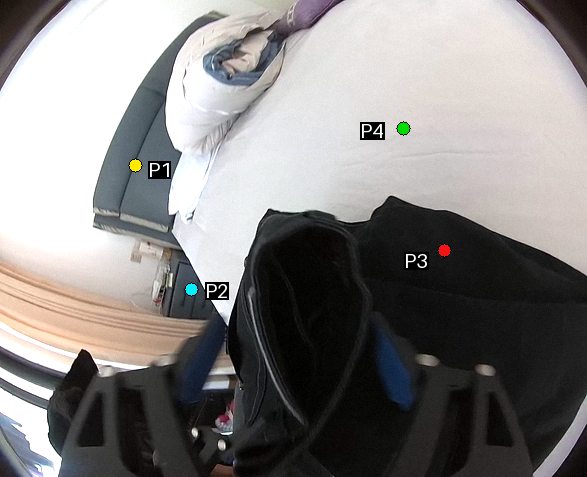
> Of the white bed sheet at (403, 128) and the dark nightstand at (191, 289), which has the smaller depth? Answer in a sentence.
Between the white bed sheet at (403, 128) and the dark nightstand at (191, 289), the lens is nearest to the white bed sheet.
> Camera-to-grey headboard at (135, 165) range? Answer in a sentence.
Looking through the camera, the grey headboard at (135, 165) is about 42.6 inches away.
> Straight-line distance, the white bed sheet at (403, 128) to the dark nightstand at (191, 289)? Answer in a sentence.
The distance separating the white bed sheet at (403, 128) and the dark nightstand at (191, 289) is roughly 56.0 inches.
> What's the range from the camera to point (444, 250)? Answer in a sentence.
The z-distance from the camera to point (444, 250) is 5.3 inches.
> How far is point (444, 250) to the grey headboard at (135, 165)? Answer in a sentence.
A string stretched from point (444, 250) to the grey headboard at (135, 165) would measure 61.2 inches.
